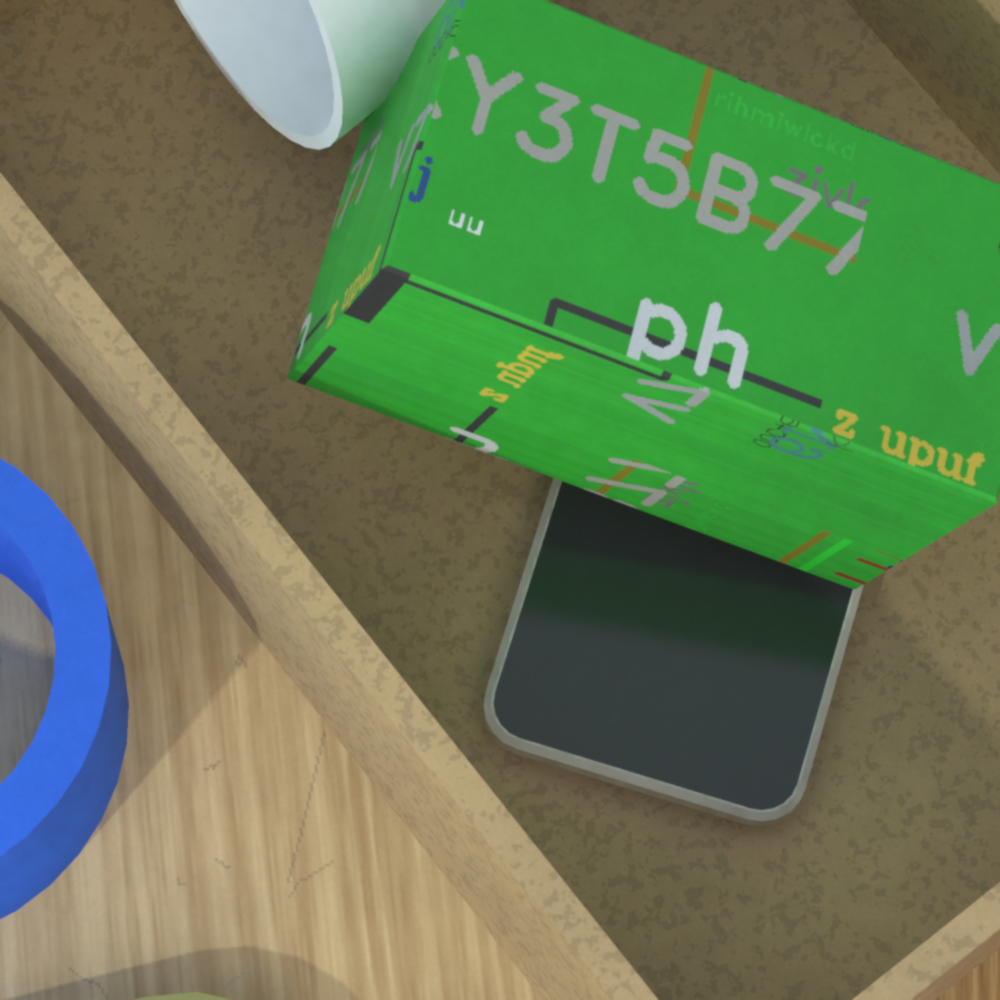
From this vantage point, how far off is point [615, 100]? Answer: ~66.0 cm
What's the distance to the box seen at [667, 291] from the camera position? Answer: ~65.2 cm
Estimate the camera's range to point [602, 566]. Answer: ~72.8 cm
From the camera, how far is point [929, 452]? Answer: ~66.1 cm
